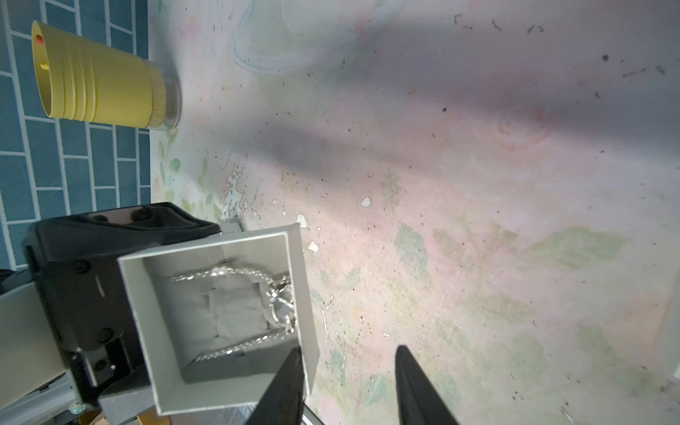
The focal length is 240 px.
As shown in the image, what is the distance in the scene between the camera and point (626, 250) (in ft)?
0.511

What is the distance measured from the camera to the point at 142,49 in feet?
1.712

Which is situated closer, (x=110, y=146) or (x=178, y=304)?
(x=178, y=304)

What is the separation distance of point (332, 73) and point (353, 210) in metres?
0.141

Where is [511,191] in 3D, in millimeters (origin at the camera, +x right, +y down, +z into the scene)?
(131, -21, 185)

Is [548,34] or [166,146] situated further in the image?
[166,146]

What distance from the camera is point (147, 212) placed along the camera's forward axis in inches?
5.79

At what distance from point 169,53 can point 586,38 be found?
584 millimetres

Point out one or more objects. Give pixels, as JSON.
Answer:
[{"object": "silver necklace", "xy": [279, 298]}]

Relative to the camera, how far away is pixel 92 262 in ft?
0.407

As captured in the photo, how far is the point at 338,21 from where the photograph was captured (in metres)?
0.248

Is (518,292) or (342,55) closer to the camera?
(518,292)

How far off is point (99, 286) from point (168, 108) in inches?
16.36

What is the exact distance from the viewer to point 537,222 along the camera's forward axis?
17.9cm

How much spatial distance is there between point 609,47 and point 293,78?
0.274 m

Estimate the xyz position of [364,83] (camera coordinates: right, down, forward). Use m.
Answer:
(0.021, -0.129, 0.241)

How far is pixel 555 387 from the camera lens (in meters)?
0.186

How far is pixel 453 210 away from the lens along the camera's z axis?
21.0cm
